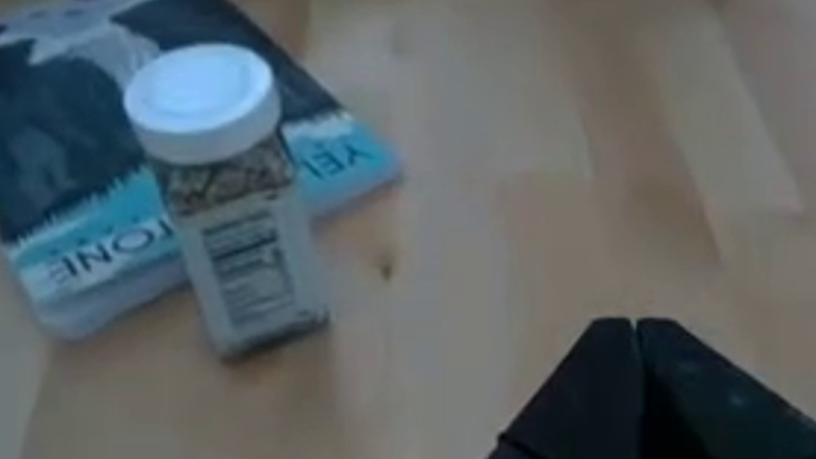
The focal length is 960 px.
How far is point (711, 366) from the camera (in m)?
0.091
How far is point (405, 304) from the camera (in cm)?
37.0
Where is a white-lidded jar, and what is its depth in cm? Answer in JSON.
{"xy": [198, 98], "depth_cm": 29.0}
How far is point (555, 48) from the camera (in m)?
0.494
